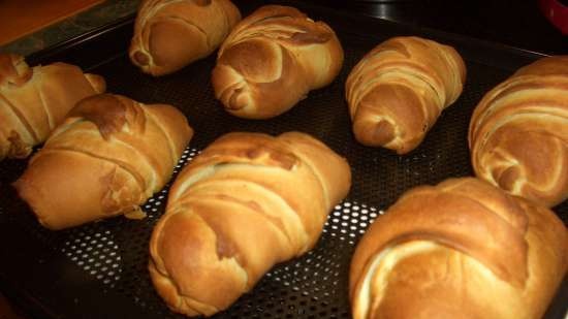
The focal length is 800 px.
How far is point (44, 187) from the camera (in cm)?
40.3
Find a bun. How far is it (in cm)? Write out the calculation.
Position in the image: (242, 217)
Edge pixels: (157, 289), (326, 147)
Size in the image = √((326 - 157)² + (289 - 147)²) = 221 px
Physical size ≈ 10.0 cm
Depth = focal length · physical size / size in the image = 800 · 10.0 / 221 = 36.2 cm
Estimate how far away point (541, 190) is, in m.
0.378
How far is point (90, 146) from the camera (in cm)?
41.1
